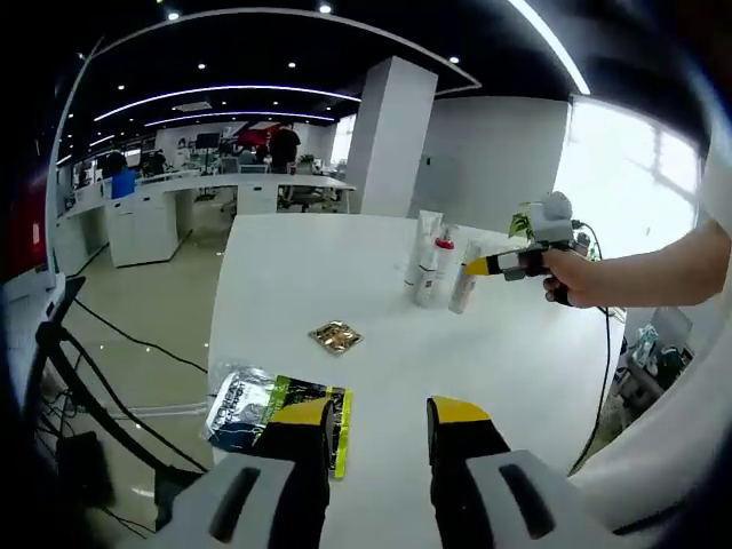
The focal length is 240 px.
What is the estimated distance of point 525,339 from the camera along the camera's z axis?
446mm

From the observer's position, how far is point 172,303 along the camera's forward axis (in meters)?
1.33

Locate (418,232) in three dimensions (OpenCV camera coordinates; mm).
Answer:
(79, -109, 450)

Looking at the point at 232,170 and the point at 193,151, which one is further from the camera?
the point at 193,151

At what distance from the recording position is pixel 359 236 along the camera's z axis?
82.8 centimetres

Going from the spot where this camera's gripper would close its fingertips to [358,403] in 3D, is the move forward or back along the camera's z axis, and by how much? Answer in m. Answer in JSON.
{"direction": "forward", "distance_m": 0.142}

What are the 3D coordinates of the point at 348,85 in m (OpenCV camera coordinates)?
(-0.539, -3.865, 3.327)

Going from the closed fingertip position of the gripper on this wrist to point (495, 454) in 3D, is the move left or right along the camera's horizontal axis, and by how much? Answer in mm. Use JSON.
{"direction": "right", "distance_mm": 41}

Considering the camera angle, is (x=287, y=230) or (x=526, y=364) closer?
(x=526, y=364)

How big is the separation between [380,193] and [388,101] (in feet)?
3.86

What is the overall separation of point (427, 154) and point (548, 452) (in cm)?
398.1

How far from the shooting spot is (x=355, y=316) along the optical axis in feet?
1.38

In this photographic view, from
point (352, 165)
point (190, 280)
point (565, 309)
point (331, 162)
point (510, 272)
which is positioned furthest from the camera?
point (331, 162)

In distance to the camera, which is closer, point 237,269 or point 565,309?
point 237,269

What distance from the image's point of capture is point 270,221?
32.77 inches

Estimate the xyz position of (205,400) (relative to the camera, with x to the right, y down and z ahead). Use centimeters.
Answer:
(-82.5, 53.4, 85.5)

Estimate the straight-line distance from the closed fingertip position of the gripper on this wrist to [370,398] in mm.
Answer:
173

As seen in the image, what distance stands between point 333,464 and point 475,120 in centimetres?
371.3

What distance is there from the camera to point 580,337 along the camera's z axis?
491mm

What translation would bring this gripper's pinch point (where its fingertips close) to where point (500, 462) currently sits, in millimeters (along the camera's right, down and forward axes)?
(41, 3, -71)

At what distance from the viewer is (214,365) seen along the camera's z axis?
257 millimetres

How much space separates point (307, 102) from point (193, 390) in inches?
241.02

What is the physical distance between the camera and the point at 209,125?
3747 mm

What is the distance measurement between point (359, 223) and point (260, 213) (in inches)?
60.28

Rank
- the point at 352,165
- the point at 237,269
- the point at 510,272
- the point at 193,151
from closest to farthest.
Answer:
the point at 510,272
the point at 237,269
the point at 352,165
the point at 193,151

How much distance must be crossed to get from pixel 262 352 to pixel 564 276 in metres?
0.43

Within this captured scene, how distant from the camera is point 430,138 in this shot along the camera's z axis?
324.9cm
